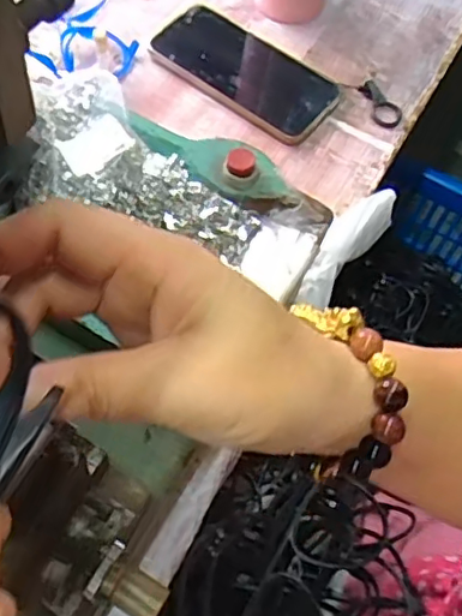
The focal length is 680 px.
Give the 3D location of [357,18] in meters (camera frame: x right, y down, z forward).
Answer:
(0.119, -0.272, 0.622)

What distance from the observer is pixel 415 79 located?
0.594m

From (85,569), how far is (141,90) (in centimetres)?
38.2

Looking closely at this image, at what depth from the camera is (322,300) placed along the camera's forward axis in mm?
486

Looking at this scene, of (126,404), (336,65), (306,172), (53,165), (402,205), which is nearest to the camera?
(126,404)

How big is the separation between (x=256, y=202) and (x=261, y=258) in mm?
40

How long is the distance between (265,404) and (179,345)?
0.033m

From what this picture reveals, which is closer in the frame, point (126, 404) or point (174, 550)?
point (126, 404)

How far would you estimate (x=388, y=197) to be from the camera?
52.3cm

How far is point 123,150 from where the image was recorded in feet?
1.314

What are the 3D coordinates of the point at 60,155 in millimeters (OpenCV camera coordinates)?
(-103, -92, 399)

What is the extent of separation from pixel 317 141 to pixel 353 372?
33.6 centimetres

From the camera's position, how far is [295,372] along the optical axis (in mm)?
228

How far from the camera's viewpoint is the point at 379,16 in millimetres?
623

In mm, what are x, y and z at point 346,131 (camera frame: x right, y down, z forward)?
(94, -145, 551)

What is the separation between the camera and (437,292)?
3.093 feet

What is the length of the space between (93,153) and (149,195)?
0.140 ft

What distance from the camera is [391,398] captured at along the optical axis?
0.803 feet

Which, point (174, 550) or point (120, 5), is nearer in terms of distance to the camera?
point (174, 550)

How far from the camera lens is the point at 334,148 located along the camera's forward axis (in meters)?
0.542

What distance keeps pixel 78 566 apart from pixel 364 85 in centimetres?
43.8

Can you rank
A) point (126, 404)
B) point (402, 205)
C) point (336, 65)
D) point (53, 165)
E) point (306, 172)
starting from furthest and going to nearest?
point (402, 205)
point (336, 65)
point (306, 172)
point (53, 165)
point (126, 404)
